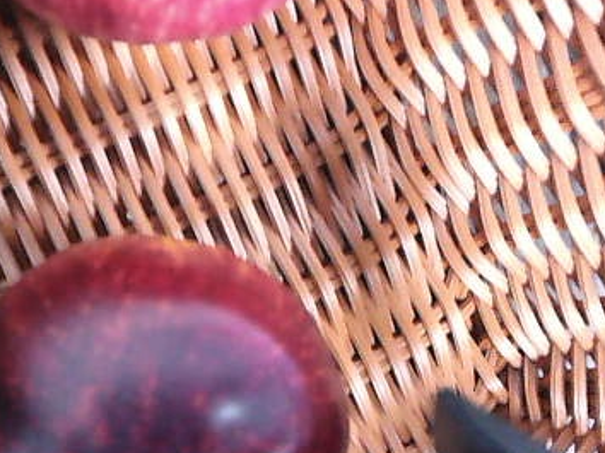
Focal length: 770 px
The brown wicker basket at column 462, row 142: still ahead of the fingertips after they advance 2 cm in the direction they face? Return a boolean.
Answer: true
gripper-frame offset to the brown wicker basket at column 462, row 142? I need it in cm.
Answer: 5.2 cm to the right; 3.3 cm up; 4.3 cm forward
